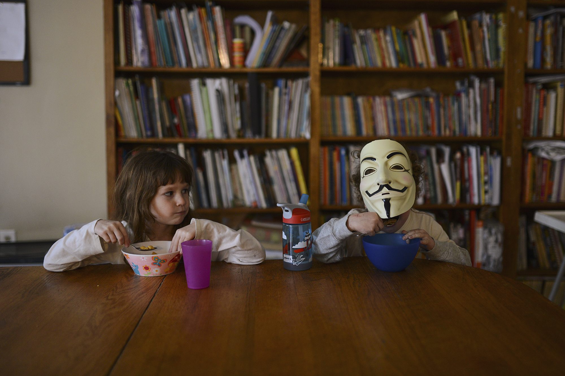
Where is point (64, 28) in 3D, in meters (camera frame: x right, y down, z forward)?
(-1.31, -0.96, 2.28)

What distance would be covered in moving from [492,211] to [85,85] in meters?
2.69

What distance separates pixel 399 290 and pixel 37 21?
2520 millimetres

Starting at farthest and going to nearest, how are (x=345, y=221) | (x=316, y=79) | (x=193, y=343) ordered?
(x=316, y=79), (x=345, y=221), (x=193, y=343)

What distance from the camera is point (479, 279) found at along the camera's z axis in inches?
38.0

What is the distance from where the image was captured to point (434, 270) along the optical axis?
1.05 metres

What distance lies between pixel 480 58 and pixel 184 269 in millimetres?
2158

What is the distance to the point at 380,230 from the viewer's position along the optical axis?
121 cm

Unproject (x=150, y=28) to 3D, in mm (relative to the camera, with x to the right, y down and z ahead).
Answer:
(-749, -912, 2166)

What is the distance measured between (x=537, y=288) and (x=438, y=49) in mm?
1649

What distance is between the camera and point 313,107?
7.27ft

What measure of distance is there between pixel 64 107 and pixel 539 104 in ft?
9.52

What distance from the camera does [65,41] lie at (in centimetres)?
229

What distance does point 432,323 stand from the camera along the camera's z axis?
73 cm

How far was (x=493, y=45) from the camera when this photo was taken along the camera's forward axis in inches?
90.5

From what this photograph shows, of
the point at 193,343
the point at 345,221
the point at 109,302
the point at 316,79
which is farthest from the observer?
the point at 316,79

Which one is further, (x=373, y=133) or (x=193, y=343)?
(x=373, y=133)

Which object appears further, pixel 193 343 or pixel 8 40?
pixel 8 40

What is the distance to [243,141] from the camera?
7.34 ft

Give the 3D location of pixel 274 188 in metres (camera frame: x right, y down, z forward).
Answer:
(-0.05, 0.00, 2.31)

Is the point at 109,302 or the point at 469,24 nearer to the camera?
the point at 109,302

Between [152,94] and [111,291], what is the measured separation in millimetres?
1575

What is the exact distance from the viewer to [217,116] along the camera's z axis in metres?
2.23
